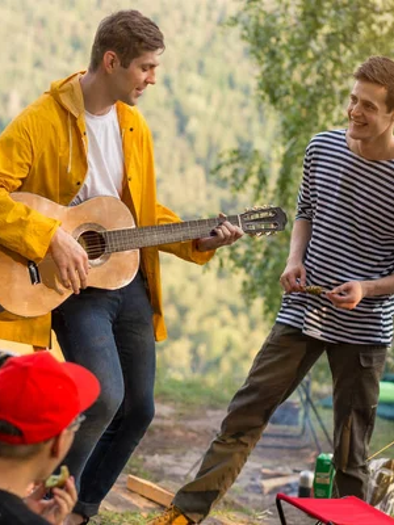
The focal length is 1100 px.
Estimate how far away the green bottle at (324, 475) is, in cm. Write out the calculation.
Edge pixels: (325, 453), (321, 498)
Actual span ≈ 21.8 cm
Apparent span = √((325 − 321)² + (498 − 453)²) = 45 px
Depth = focal length × actual span ÷ apparent span = 1100 × 21.8 ÷ 45 = 532.9 cm
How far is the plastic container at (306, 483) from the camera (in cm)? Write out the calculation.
Edge pixels: (307, 470), (304, 497)
Actual span ≈ 16.0 cm
Apparent span = √((307 − 304)² + (497 − 470)²) = 27 px
Depth = focal length × actual span ÷ apparent span = 1100 × 16.0 ÷ 27 = 651.9 cm
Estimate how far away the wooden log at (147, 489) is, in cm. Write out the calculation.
Edge pixels: (126, 479), (171, 501)
Actual span ≈ 25.5 cm
Apparent span = √((171 − 126)² + (501 − 479)²) = 50 px
Depth = focal length × actual span ÷ apparent span = 1100 × 25.5 ÷ 50 = 561.0 cm
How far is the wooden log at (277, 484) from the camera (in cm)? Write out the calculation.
Edge pixels: (261, 486), (298, 479)
Actual span ≈ 24.9 cm
Apparent span = √((298 − 261)² + (486 − 479)²) = 38 px
Depth = focal length × actual span ÷ apparent span = 1100 × 24.9 ÷ 38 = 720.8 cm
